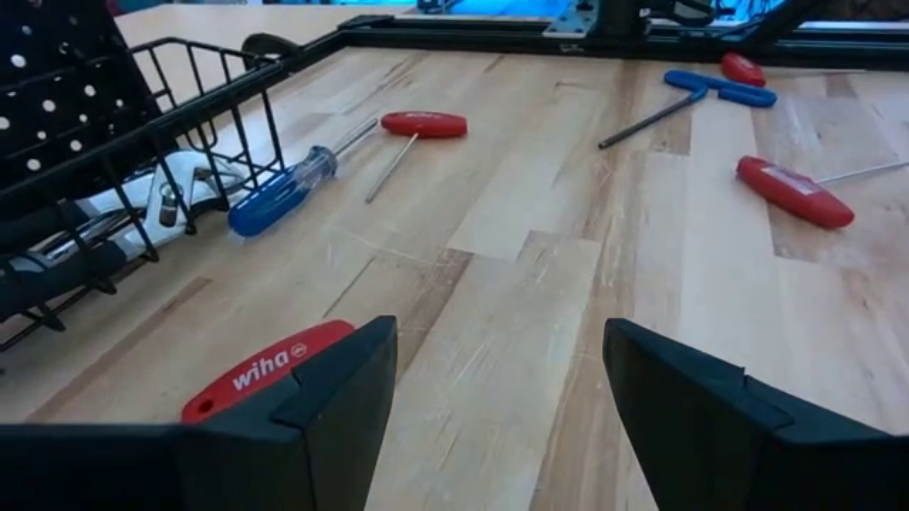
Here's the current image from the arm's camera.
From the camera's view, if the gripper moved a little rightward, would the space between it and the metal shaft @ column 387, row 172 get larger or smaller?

larger

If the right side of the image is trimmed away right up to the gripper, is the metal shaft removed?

no

